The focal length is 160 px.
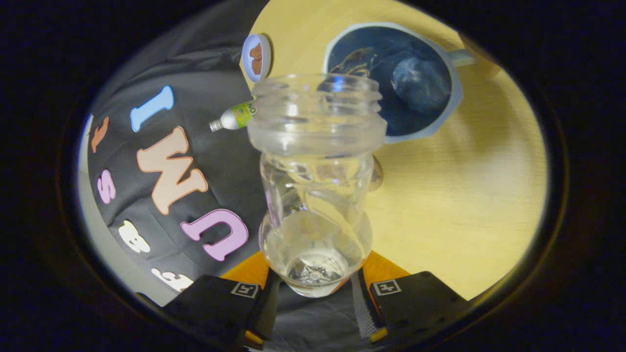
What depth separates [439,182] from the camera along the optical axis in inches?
6.08

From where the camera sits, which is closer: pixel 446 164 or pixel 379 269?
pixel 379 269

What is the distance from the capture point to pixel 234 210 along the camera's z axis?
64.8cm

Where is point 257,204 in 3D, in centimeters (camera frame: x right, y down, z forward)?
(-27.6, 11.4, 69.2)

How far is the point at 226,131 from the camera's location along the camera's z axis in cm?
58.1

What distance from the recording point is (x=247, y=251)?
2.263ft

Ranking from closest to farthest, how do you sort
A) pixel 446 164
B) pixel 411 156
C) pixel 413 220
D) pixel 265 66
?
pixel 446 164
pixel 411 156
pixel 413 220
pixel 265 66

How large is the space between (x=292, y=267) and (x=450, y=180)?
0.189 m

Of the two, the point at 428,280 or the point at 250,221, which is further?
the point at 250,221

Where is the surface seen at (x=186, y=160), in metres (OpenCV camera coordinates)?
(-0.570, -0.108, 0.518)

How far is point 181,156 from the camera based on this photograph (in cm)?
50.4

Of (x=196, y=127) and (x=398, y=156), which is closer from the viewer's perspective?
(x=398, y=156)

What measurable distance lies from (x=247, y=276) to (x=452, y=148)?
0.220 meters

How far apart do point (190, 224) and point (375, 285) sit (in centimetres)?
80.2

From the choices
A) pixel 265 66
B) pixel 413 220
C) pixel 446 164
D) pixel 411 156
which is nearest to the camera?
pixel 446 164

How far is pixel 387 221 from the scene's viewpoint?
0.287m

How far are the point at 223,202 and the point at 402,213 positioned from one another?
2.230 feet

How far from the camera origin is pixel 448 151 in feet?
0.411

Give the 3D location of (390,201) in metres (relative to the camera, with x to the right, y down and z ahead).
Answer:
(0.125, 0.037, 0.255)

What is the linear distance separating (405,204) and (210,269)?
3.120 ft

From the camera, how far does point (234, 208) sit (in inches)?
25.46

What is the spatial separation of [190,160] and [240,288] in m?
0.709

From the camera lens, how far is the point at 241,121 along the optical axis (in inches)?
11.27
